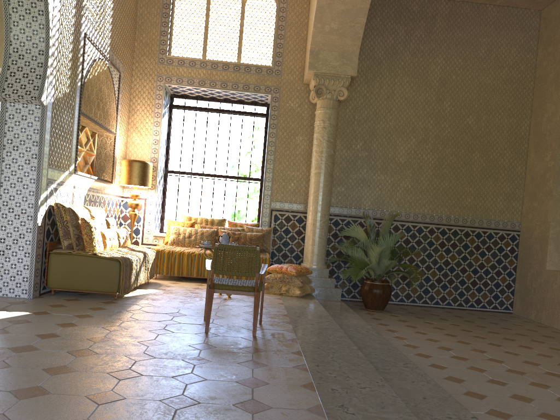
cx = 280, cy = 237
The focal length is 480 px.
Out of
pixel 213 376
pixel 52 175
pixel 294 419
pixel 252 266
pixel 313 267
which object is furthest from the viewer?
pixel 313 267

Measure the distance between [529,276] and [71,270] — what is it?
11.1 metres

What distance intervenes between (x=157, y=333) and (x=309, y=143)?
26.5 feet

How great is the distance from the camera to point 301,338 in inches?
262

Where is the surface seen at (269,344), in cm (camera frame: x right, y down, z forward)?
(-13, 136, 616)

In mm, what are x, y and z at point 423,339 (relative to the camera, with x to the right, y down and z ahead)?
(2681, 1910, 9044)

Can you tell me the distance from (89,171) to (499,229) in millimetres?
10674

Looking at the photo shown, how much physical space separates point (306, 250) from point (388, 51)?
5850 millimetres

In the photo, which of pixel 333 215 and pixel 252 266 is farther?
pixel 333 215

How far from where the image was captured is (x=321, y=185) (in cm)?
1209

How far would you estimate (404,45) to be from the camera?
13.1m

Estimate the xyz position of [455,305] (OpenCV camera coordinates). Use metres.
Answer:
(4.84, 1.90, 13.32)

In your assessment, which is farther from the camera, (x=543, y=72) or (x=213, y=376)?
(x=543, y=72)

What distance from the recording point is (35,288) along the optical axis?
7.96 metres

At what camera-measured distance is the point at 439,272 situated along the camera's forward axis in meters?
13.3

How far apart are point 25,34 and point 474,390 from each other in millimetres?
8419

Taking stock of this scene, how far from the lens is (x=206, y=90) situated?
1299 cm

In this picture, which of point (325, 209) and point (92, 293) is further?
point (325, 209)

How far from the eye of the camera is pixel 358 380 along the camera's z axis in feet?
16.3

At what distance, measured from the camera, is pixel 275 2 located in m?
13.1

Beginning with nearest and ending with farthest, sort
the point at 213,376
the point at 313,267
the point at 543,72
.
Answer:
the point at 213,376
the point at 313,267
the point at 543,72

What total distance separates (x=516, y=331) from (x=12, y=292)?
10000 millimetres

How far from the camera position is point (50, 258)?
322 inches
